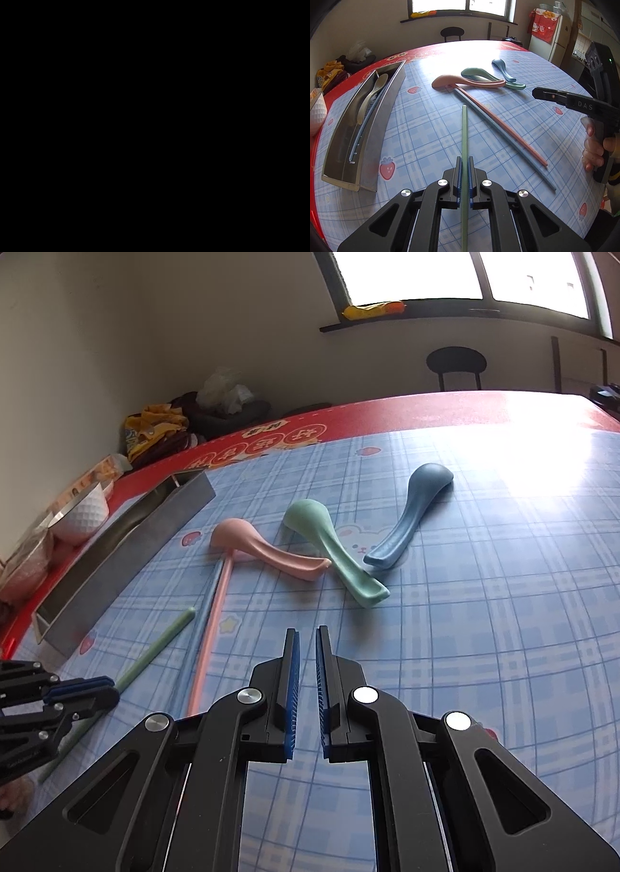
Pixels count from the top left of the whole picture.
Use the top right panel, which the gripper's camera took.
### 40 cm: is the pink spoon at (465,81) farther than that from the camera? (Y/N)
N

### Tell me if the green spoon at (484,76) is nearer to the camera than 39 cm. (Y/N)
Y

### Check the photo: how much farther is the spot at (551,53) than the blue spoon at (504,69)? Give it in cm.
82.6

